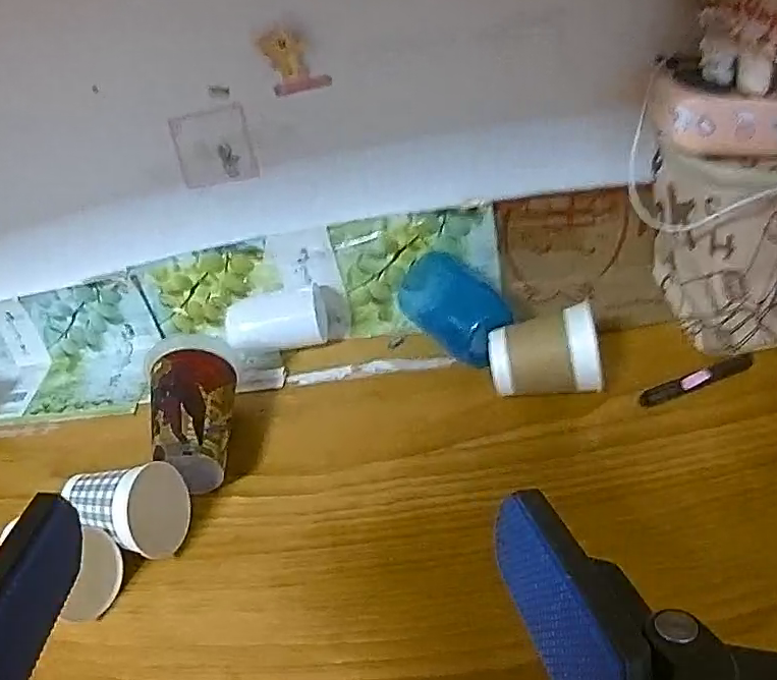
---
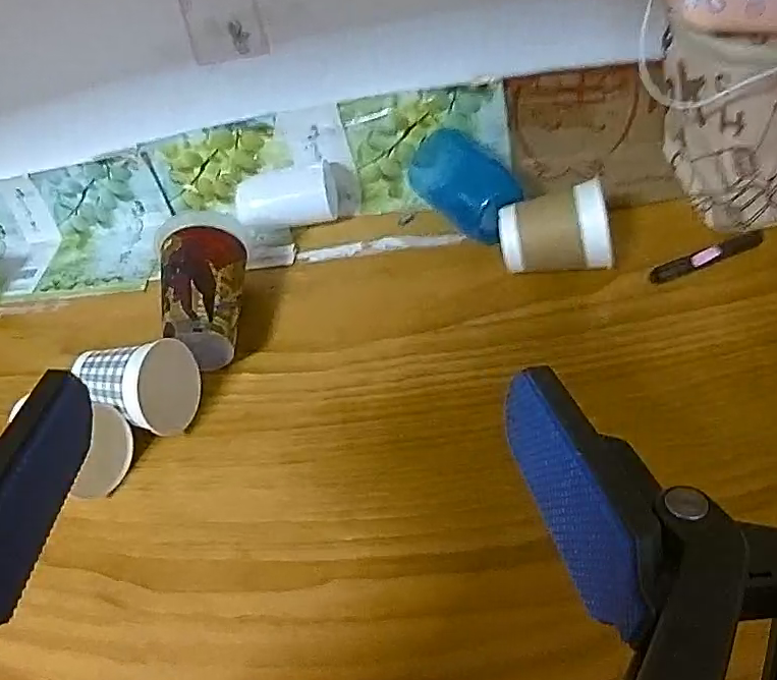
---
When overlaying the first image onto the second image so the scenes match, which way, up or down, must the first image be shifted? Up
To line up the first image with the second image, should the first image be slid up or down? Up
